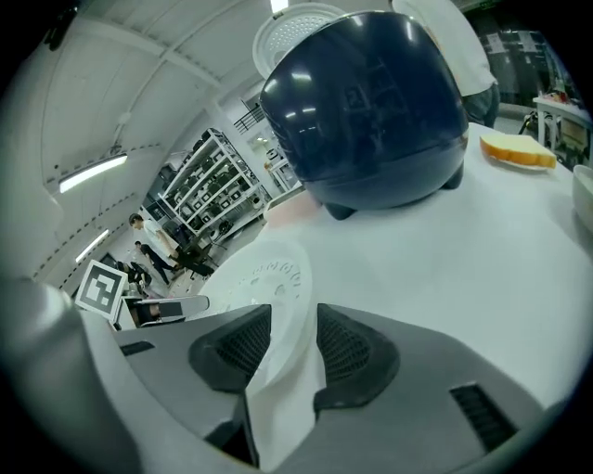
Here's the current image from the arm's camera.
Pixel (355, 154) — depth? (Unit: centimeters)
Looks like 12cm.
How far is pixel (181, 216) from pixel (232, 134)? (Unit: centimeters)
About 220cm.
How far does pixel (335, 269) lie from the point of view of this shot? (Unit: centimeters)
Around 16cm.
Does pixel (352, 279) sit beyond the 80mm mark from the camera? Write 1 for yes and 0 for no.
1
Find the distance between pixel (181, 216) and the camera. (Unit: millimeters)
Close to 2779mm.
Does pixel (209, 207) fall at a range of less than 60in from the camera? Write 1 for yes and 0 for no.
0
